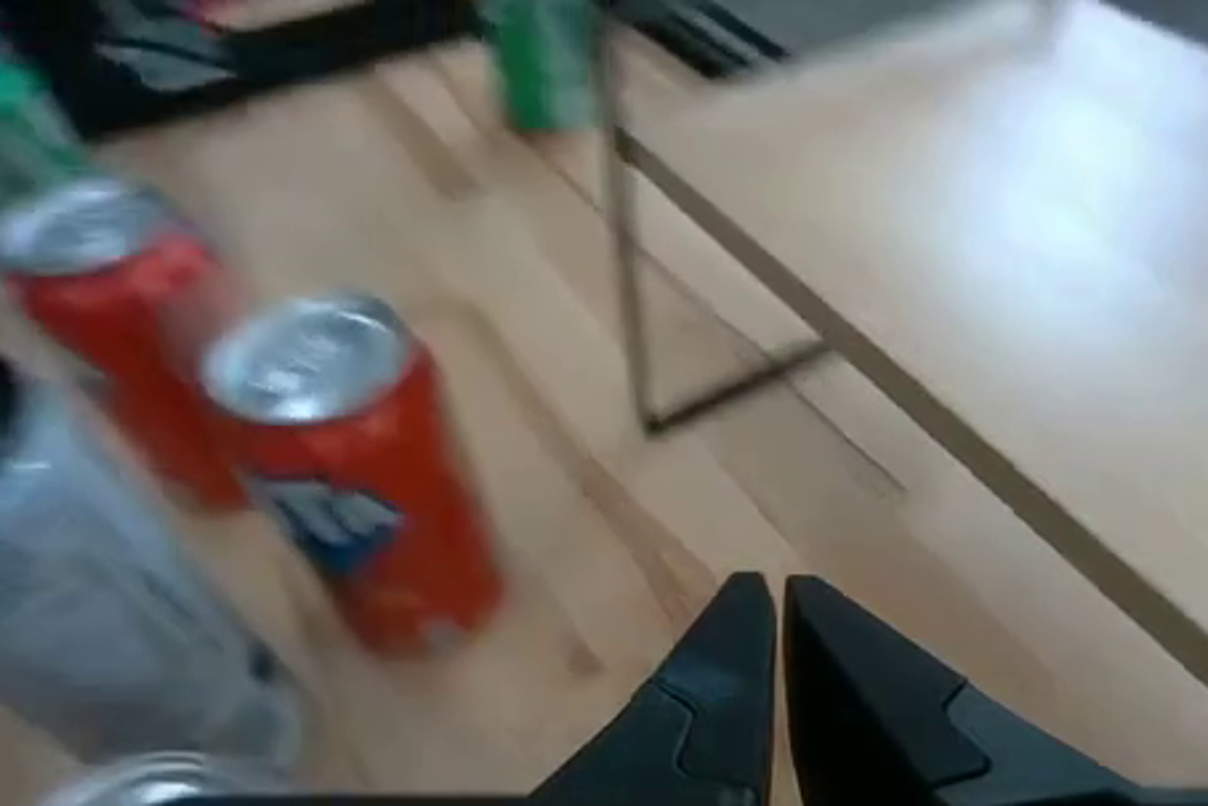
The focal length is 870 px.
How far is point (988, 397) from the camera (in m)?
0.195
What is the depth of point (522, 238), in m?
0.487
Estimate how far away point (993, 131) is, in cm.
26.9
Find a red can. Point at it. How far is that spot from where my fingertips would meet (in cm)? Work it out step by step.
Where the fingertips would meet: at (795, 620), depth ≈ 10.9 cm
Red can: at (115, 275), depth ≈ 28.1 cm
Ahead = object depth − fingertip depth = 28.1 − 10.9 = 17.2 cm
Right of the fingertips ≈ -20.5 cm
Down from the fingertips ≈ -8.3 cm
Distance = √(ahead² + right² + down²) = √(17.2² + (-20.5)² + (-8.3)²) = 28.0 cm
